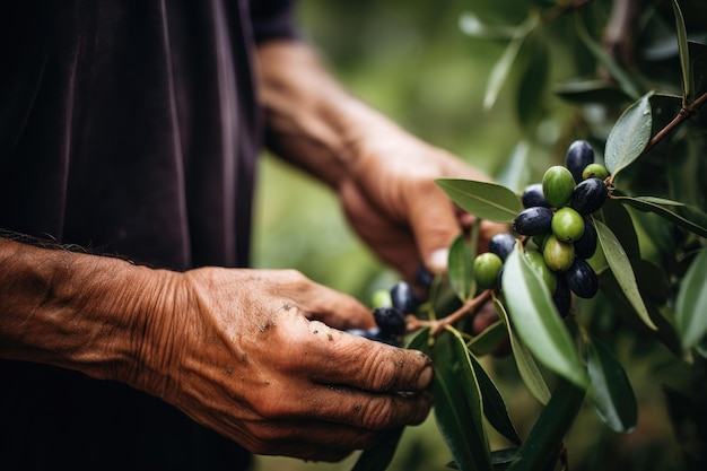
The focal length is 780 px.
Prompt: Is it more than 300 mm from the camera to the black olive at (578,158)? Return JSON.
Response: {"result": true}

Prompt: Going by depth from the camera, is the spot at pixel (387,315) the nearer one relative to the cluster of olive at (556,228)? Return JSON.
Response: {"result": false}

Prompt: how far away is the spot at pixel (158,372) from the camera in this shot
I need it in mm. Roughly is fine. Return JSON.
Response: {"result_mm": 436}

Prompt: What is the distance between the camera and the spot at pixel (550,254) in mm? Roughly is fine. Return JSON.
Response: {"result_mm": 384}

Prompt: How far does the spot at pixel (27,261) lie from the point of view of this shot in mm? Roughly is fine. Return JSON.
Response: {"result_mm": 408}

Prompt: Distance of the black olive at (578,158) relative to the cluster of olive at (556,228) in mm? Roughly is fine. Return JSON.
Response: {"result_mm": 47}

